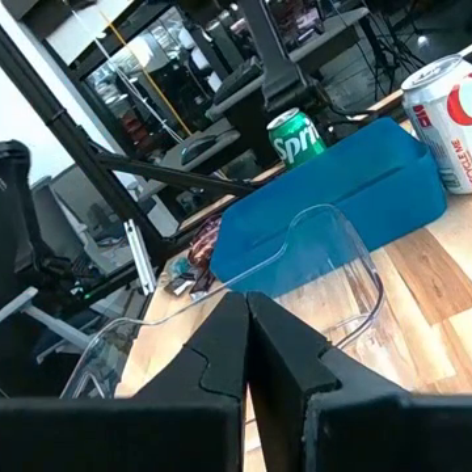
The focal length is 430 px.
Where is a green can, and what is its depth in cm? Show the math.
Location: (298, 143)
Edges: (274, 149), (314, 126)
Size in the image = √((314 - 274)² + (149 - 126)²) = 46 px
Physical size ≈ 6.5 cm
Depth = focal length · physical size / size in the image = 430 · 6.5 / 46 = 60.8 cm
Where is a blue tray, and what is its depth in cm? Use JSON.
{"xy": [379, 151], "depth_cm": 55.2}
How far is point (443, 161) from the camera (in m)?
0.41
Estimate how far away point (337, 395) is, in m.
0.06
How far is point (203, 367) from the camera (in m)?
0.07
